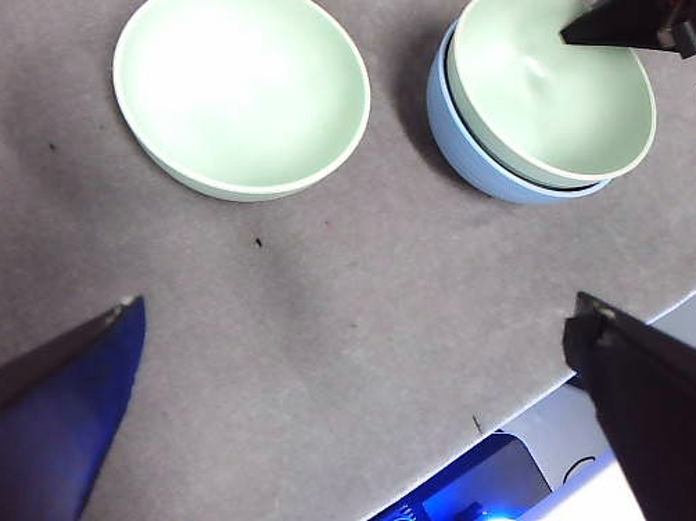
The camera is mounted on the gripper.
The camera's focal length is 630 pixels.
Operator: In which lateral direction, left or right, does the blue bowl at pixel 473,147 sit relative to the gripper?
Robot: right
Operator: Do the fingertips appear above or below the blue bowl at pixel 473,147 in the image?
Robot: below
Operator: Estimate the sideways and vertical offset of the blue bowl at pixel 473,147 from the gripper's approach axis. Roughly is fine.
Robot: 7 centimeters right, 3 centimeters down
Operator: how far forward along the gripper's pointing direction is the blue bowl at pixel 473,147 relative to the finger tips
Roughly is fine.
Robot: 23 centimeters
